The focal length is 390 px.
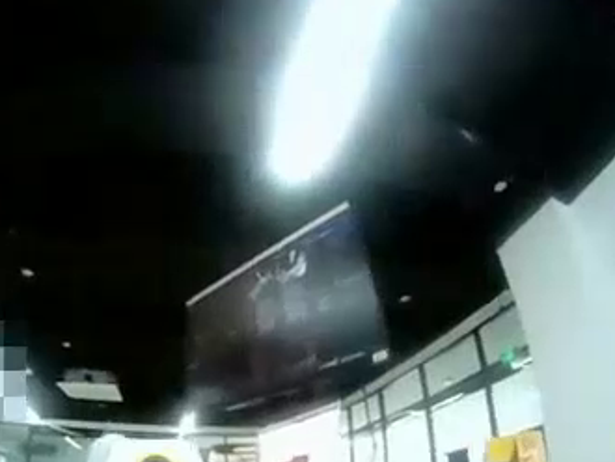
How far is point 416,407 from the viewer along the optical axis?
14.811 ft

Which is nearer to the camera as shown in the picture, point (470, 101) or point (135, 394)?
point (470, 101)

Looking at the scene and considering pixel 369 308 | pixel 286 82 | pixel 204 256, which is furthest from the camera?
pixel 204 256

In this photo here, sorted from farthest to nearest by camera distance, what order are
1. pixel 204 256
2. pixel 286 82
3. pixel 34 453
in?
pixel 34 453
pixel 204 256
pixel 286 82

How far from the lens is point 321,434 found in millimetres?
726

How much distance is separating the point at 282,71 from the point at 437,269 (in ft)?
7.17

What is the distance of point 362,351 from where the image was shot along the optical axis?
705 mm

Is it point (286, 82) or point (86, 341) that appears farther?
point (86, 341)

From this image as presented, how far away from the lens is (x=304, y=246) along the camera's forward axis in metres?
0.92

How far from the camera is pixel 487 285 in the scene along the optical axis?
361.6 cm

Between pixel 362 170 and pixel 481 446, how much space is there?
2237 millimetres

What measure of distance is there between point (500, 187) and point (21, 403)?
5.99 m

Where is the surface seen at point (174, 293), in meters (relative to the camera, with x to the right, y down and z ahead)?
(-1.105, 0.509, 3.115)

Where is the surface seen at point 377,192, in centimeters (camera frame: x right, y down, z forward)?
(48.9, -27.8, 271.7)

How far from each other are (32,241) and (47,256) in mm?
198

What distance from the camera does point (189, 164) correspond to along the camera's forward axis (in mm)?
2293

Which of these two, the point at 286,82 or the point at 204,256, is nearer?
the point at 286,82

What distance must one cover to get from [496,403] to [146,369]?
3.86 meters

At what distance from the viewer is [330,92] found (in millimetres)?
1836

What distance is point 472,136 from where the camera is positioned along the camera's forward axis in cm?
244.3

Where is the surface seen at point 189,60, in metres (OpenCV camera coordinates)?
(-0.522, -0.900, 1.824)

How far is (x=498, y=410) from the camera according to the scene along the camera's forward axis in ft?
11.01

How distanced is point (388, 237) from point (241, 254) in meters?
1.14
